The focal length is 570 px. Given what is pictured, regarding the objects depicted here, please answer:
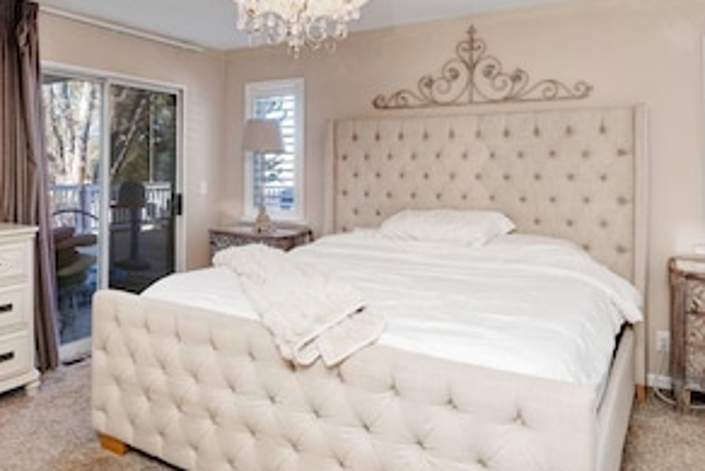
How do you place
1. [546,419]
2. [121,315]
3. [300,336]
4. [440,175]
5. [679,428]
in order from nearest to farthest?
[546,419]
[300,336]
[121,315]
[679,428]
[440,175]

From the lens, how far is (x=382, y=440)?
1936mm

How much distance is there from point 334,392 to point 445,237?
5.79 ft

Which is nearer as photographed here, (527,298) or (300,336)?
(300,336)

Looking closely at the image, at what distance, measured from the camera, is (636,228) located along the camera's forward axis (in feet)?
11.6

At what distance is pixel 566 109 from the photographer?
3.64 m

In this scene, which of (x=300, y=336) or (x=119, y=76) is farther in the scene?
(x=119, y=76)

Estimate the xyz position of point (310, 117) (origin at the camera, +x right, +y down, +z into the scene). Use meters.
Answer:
(-0.38, -1.01, 4.58)

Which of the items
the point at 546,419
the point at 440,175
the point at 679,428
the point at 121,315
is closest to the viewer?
the point at 546,419

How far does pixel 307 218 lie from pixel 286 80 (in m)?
1.18

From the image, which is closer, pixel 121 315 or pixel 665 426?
pixel 121 315

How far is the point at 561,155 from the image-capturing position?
3.68m

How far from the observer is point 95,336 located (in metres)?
2.58

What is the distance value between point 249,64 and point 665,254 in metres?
3.45

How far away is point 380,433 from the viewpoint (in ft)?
6.35

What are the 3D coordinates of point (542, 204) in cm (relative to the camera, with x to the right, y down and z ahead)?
(119, -24, 377)

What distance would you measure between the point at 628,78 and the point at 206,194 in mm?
3393

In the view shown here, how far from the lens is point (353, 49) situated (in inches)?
171

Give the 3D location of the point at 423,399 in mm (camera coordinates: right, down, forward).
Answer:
(205, 488, 1853)

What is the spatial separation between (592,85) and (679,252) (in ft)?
3.66

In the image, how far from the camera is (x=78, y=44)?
3.71 meters

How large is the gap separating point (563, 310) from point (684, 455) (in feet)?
3.64

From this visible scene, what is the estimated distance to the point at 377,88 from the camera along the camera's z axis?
14.0 feet
